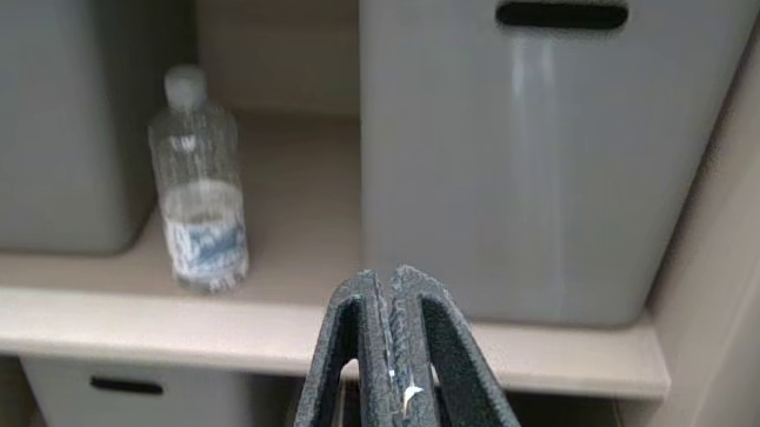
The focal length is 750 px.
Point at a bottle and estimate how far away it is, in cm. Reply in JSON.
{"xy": [193, 132], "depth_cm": 57.1}
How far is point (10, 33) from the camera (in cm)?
54.8
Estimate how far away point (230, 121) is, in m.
0.593
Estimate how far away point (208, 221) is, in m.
0.612
